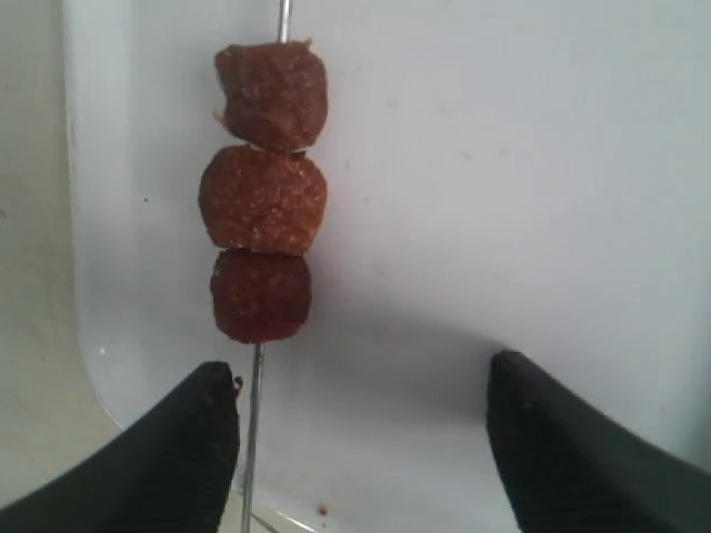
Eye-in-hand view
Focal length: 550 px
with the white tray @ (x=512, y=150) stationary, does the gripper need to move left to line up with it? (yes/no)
No
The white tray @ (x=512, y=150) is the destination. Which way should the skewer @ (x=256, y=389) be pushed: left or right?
Right
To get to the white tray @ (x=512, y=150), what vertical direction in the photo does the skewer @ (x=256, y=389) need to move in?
Up
